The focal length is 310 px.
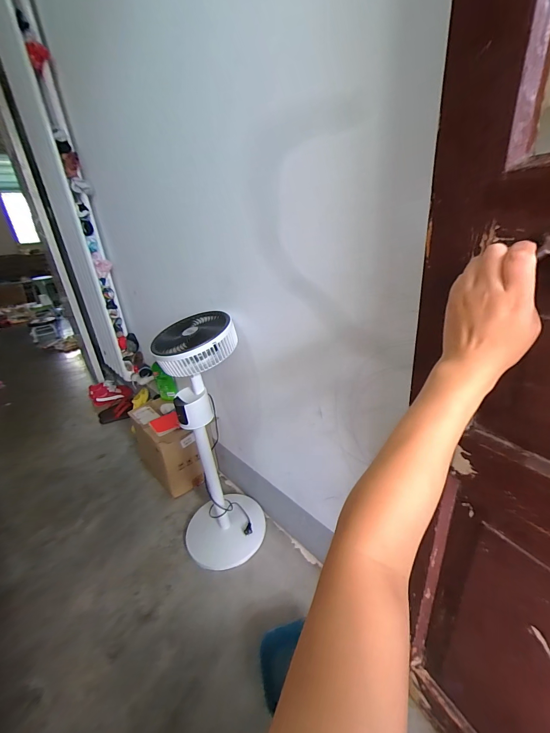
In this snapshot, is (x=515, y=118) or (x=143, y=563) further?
(x=143, y=563)

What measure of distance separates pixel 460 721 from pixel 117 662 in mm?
800

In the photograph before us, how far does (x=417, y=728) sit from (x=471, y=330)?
3.030 ft

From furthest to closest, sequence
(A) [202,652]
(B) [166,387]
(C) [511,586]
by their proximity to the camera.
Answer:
(B) [166,387] > (A) [202,652] > (C) [511,586]

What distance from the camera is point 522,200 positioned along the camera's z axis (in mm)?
287

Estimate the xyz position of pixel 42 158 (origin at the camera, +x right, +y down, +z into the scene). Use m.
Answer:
(-1.342, -1.198, 1.785)

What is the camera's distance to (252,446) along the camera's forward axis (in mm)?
1149

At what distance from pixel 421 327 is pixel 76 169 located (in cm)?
184.4

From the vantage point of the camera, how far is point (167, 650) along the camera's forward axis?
0.833m

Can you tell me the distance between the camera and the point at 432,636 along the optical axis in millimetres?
606

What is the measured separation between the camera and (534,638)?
16.39 inches

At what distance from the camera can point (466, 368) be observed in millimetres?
302

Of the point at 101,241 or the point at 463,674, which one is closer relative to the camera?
the point at 463,674

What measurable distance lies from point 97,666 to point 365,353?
3.411 feet

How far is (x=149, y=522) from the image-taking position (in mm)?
1244

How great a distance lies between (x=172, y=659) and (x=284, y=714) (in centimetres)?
89.2

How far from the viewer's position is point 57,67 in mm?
1414

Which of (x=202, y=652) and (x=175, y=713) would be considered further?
(x=202, y=652)

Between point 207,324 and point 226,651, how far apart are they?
91.1cm

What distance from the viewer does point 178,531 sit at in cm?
116.2

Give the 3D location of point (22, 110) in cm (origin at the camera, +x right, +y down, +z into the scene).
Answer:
(-143.5, -145.7, 176.1)

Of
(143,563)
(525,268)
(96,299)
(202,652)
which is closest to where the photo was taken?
(525,268)

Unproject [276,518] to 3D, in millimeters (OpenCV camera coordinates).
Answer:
(8, 592, 1209)
